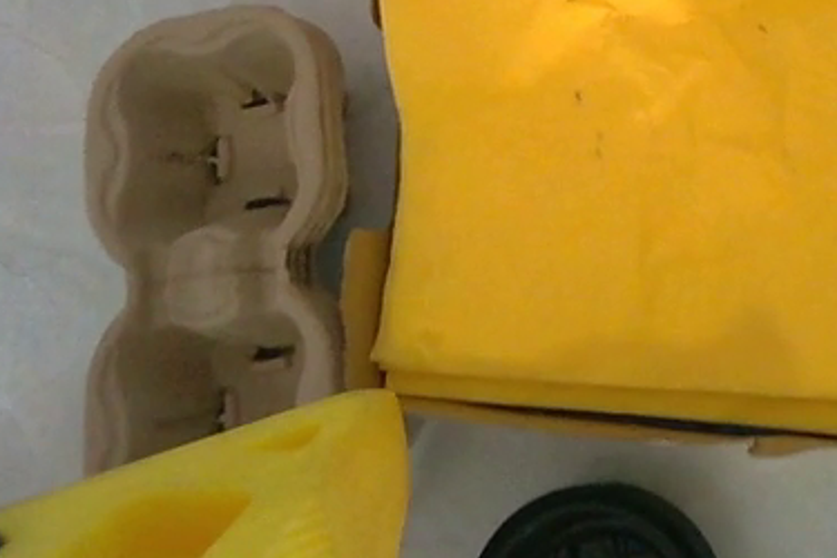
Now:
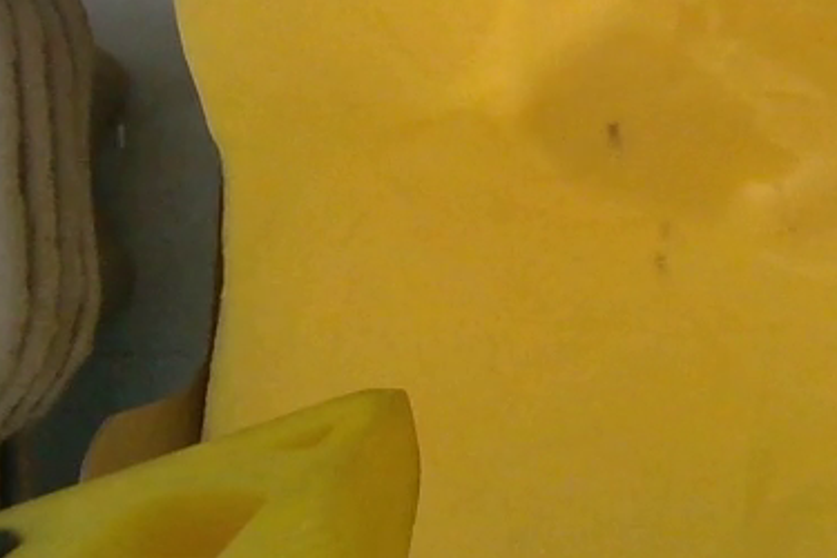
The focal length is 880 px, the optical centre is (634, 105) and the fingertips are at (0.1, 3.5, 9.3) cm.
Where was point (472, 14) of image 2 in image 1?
[512, 43]
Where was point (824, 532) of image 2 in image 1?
[677, 272]
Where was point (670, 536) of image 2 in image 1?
[606, 280]
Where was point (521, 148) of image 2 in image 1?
[536, 105]
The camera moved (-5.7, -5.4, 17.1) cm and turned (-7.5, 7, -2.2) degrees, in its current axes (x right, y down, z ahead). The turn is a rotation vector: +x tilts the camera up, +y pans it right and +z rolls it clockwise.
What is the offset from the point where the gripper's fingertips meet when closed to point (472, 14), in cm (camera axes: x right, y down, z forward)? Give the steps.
In image 1: (512, 43)
Lens distortion: small
Corrected for the turn = (512, 43) rotated by (7.5, -7, 2.2) degrees = (401, -85)
Parallax in y = -85 − 14 = -99 px
Pixels from centre = -85 − 105 = -190 px
Depth = (focal length × move down − pixels from centre × move ahead) / parallax = (880 × (-5.4) − (-190) × 17.1) / (-99) = (-4752 − (-3249)) / (-99) = -1503 / (-99) = 15.2 cm
Right of the camera = (x − centre x) × depth / focal length = (472 − 634) × 15.2 / 880 = -2.8 cm
Down from the camera = (y − centre y) × depth / focal length = (14 − 105) × 15.2 / 880 = -1.6 cm
From the fingertips = (right, down, depth) − fingertips = (-2.8, -1.6, 15.2) − (0.1, 3.5, 9.3) = (-2.9, -5.1, 5.9) cm
Between the fingers? no
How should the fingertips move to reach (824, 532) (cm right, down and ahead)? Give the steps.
In image 1: (677, 272)
Lens distortion: small
Corrected for the turn = (677, 272) rotated by (7.5, -7, 2.2) degrees = (565, 154)
Parallax in y = 154 − 532 = -378 px
Pixels from centre = 154 − 105 = 49 px
Depth = (focal length × move down − pixels from centre × move ahead) / parallax = (880 × (-5.4) − 49 × 17.1) / (-378) = (-4752 − 837.9) / (-378) = -5589.9 / (-378) = 14.8 cm
Right of the camera = (x − centre x) × depth / focal length = (824 − 634) × 14.8 / 880 = 3.2 cm
Down from the camera = (y − centre y) × depth / focal length = (532 − 105) × 14.8 / 880 = 7.2 cm
From the fingertips = (right, down, depth) − fingertips = (3.2, 7.2, 14.8) − (0.1, 3.5, 9.3) = (3.1, 3.7, 5.5) cm
Between the fingers? no
